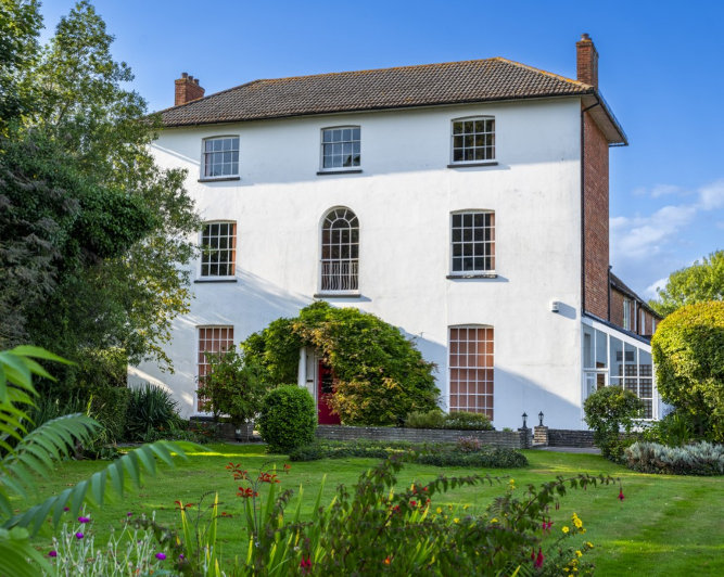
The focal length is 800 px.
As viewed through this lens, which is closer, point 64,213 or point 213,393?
point 64,213

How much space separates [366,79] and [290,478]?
17.2 metres

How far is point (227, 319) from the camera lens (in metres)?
25.8

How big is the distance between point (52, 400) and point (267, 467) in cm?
475

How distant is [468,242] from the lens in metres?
23.8

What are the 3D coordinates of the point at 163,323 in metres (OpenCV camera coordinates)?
(-5.42, 0.96, 21.86)

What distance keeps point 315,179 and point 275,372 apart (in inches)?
250

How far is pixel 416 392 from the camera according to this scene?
22625 mm

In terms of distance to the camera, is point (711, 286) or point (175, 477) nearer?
point (175, 477)

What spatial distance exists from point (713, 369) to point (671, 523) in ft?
24.1

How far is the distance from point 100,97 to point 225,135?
30.6ft

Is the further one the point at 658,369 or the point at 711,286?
the point at 711,286

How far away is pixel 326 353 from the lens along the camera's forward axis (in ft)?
76.5

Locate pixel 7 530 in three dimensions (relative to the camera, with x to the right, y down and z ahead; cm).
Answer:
(-74, 50, 166)

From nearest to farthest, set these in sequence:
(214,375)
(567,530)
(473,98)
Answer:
(567,530), (214,375), (473,98)

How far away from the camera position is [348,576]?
151 inches

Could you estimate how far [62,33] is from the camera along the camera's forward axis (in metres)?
16.9

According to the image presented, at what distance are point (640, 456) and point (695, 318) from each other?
3233 mm

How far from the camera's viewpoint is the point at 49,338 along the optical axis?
14977 mm

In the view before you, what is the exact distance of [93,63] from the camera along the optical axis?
17250 mm

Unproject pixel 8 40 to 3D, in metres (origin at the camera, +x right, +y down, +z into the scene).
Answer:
(-6.93, -4.86, 15.67)

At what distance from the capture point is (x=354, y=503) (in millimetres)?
4387

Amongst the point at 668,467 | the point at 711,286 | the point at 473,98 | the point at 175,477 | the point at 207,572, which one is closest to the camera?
the point at 207,572
